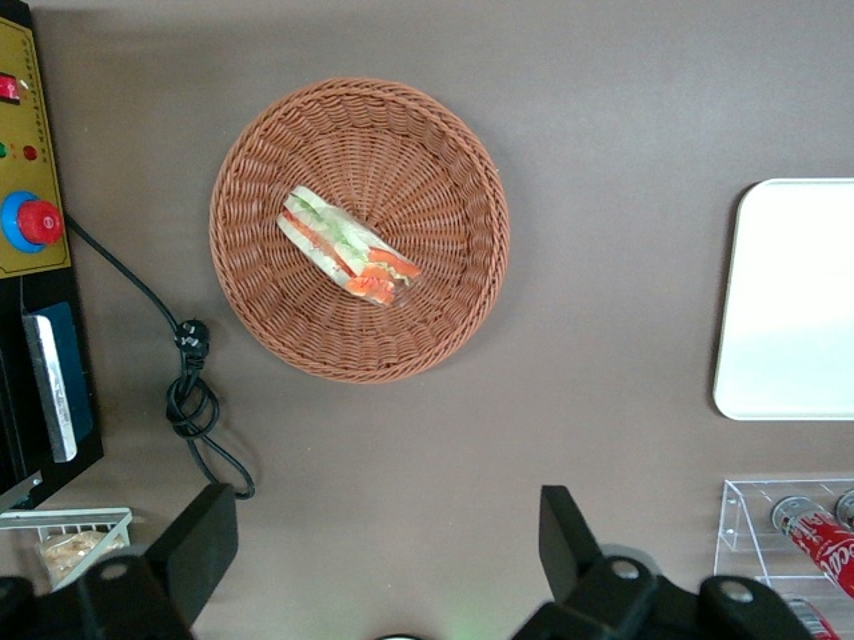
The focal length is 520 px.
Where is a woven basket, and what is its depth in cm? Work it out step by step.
Position in the image: (371, 146)
Edges: (359, 79), (359, 382)
Apparent span = 382 − 79 = 303 px
Real span ≈ 29.2 cm
Distance = focal length × real span / apparent span = 520 × 29.2 / 303 = 50.1 cm
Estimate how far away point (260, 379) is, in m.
0.60
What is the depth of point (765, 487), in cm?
61.5
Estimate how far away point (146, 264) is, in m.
0.57
